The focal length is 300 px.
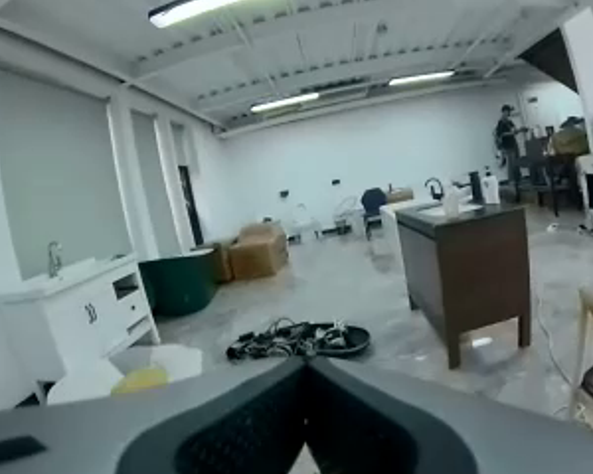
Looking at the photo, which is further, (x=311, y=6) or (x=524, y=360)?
(x=311, y=6)

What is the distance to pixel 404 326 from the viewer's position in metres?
1.890

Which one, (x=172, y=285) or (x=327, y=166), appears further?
(x=327, y=166)

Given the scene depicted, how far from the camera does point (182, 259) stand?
9.146 ft

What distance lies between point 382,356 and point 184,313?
7.034ft

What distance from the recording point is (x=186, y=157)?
4.532 meters

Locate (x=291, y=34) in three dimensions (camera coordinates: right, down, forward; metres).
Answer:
(-0.083, -2.423, 3.105)

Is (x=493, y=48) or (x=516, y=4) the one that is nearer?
(x=516, y=4)

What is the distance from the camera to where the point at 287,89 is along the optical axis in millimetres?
4358

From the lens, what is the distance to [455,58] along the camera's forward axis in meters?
3.815

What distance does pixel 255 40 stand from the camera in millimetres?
2795

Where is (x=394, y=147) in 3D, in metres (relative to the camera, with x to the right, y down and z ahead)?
(1.548, -1.417, 4.415)

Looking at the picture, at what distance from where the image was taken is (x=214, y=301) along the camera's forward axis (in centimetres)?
334.7

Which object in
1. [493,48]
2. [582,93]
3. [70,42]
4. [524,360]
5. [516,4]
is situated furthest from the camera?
[493,48]

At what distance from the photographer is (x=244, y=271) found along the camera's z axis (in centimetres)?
399.5

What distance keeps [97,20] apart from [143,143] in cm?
180.9

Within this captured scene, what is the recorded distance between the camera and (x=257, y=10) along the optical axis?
2521mm

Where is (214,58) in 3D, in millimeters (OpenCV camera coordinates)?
(-1062, -2236, 3317)

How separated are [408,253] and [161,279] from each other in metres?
2.249

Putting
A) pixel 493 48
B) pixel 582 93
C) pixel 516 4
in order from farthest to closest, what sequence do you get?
pixel 493 48 > pixel 582 93 > pixel 516 4

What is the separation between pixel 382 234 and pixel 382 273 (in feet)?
6.819

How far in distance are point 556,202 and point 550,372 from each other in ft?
11.908

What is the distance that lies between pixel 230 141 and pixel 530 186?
195.06 inches
